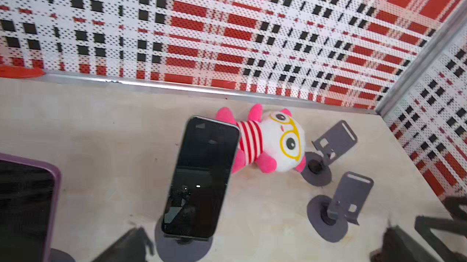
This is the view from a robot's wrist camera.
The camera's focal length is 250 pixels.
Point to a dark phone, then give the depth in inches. 202,177, 12.6 inches
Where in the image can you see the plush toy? 269,142
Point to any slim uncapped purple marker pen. The camera can't see the slim uncapped purple marker pen from here.
